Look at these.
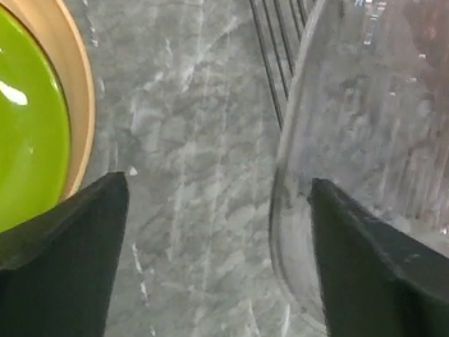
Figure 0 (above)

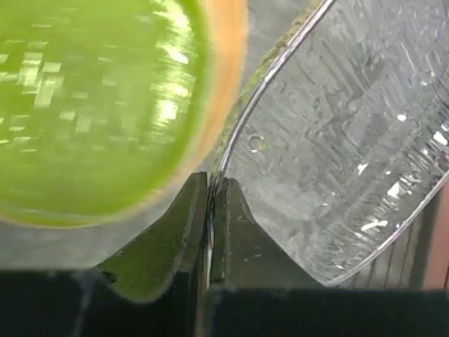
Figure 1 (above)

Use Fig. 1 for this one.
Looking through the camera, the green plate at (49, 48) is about 21.4 centimeters away.
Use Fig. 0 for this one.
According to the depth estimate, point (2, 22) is 24.0 centimeters from the camera.
